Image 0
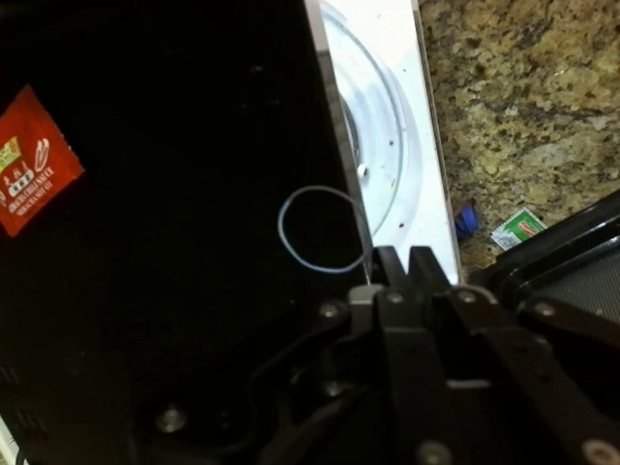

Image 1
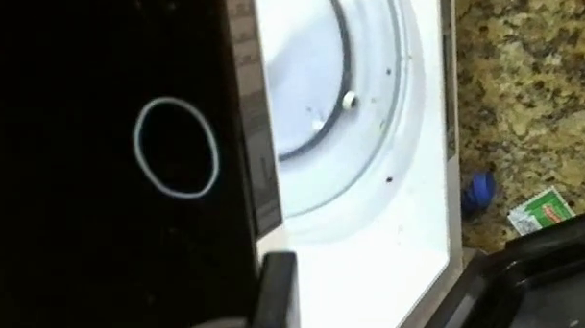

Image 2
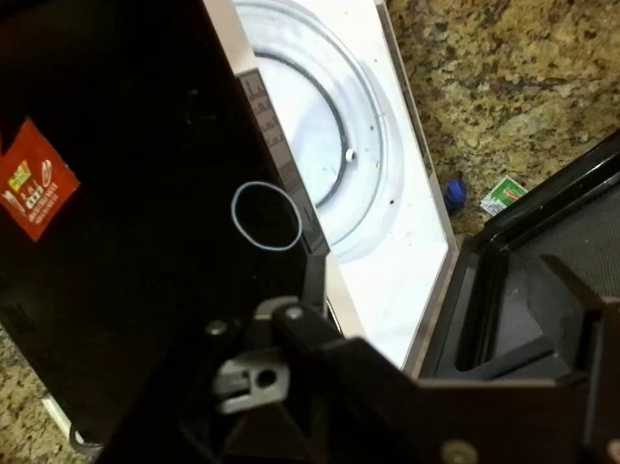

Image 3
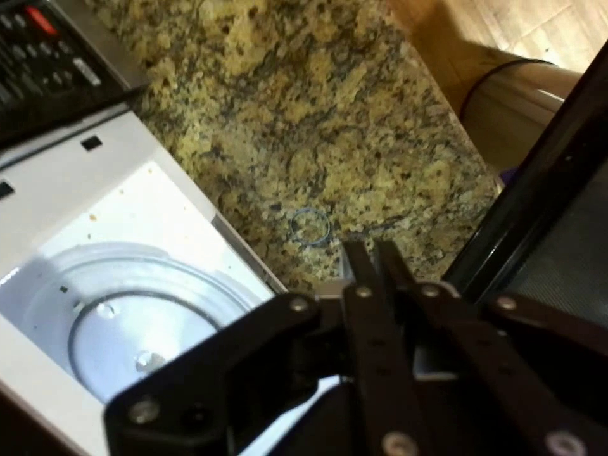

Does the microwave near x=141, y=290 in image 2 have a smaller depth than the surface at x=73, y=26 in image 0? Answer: no
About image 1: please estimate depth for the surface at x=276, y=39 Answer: 50.4 cm
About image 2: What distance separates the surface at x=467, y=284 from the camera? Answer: 39.0 cm
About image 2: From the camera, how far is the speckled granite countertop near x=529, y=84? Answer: 41.8 cm
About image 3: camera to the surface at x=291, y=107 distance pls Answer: 40.8 cm
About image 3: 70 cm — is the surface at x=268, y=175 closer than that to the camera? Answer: yes
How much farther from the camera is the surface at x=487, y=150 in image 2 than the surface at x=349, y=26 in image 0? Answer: 8.8 cm
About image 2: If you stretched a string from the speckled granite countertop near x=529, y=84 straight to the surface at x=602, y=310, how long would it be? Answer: 35.9 cm
